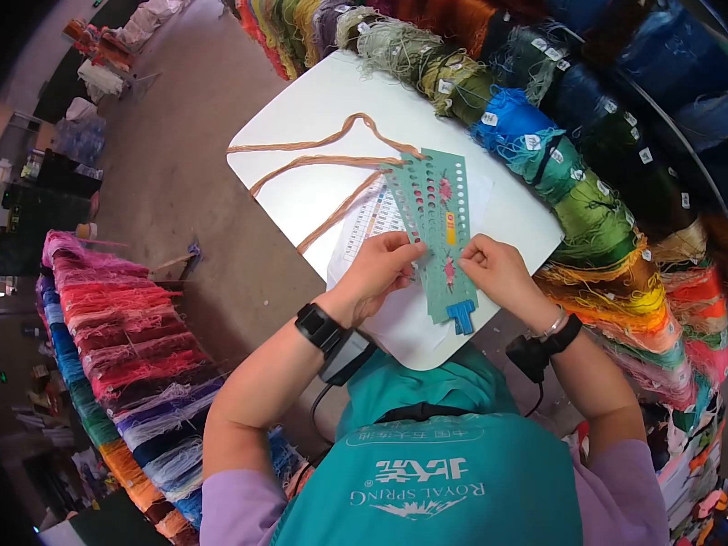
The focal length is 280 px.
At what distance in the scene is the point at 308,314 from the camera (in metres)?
0.31

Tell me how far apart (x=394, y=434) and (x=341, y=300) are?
15.4cm

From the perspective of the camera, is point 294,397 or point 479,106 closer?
point 294,397

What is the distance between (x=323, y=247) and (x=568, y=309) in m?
0.54

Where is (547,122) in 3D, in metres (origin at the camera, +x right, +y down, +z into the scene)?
(0.264, -0.225, 0.303)

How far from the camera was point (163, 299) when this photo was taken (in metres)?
1.02

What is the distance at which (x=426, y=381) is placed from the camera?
1.308 ft

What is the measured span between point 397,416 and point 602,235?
0.39 metres

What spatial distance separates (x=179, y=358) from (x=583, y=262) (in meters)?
1.25

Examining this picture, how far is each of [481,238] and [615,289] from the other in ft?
0.83

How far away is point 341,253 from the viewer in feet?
1.45

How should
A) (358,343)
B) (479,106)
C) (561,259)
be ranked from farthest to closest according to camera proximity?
(561,259), (479,106), (358,343)

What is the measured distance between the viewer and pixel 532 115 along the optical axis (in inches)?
11.93

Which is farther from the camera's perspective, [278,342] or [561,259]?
[561,259]

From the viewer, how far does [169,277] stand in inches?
65.78

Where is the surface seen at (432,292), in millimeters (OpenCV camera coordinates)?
(95, 27, 385)

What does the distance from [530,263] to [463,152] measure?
21.7 cm

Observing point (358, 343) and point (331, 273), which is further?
point (331, 273)

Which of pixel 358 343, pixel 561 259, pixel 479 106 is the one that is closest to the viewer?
pixel 358 343

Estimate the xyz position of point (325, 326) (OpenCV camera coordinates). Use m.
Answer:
(-0.042, 0.058, 0.302)

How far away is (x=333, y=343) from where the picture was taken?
0.988ft

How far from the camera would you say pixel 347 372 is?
0.29 metres

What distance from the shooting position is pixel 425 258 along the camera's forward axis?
38.9 centimetres
